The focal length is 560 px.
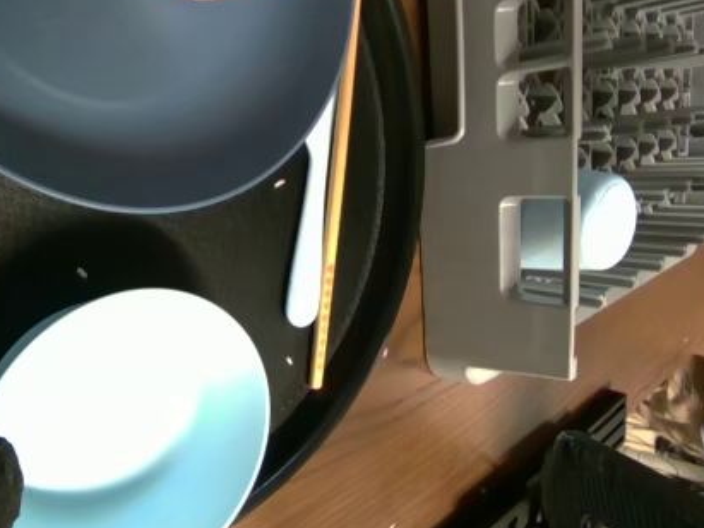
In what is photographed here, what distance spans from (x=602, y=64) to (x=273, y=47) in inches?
14.32

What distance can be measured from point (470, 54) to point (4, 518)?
0.325 meters

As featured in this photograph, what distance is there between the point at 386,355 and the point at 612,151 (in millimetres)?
311

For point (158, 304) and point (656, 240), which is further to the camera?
point (656, 240)

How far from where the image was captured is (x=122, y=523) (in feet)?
0.749

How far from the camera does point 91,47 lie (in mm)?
213

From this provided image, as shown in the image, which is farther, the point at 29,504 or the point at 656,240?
the point at 656,240

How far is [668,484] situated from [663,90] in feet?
2.189

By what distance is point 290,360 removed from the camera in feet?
1.018

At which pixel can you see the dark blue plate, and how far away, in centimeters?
(74, 76), 21.0 centimeters

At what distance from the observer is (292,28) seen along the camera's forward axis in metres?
0.255

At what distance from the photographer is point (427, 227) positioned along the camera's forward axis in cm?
38.1

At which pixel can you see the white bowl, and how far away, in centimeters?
(125, 420), 23.9 centimeters

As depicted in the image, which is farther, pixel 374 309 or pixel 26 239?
pixel 374 309

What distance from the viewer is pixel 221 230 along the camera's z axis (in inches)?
10.62

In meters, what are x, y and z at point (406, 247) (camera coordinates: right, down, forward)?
(0.032, -0.010, 0.347)

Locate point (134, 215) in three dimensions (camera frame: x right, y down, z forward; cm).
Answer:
(-9.6, -2.2, 23.6)

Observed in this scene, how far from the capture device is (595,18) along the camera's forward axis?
19.58 inches

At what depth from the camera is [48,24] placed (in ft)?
0.657
